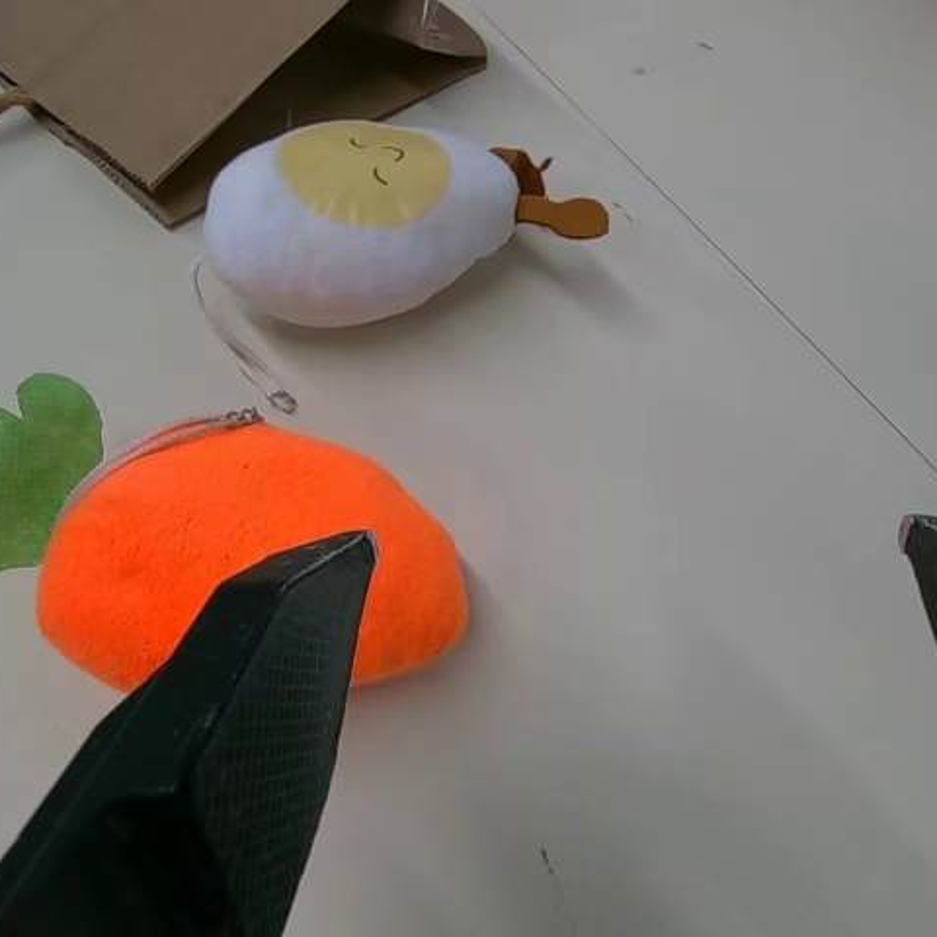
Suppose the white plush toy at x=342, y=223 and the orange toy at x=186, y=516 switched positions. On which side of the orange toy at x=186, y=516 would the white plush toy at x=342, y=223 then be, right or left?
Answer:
left
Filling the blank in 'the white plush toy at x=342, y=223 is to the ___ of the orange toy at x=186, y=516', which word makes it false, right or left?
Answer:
left
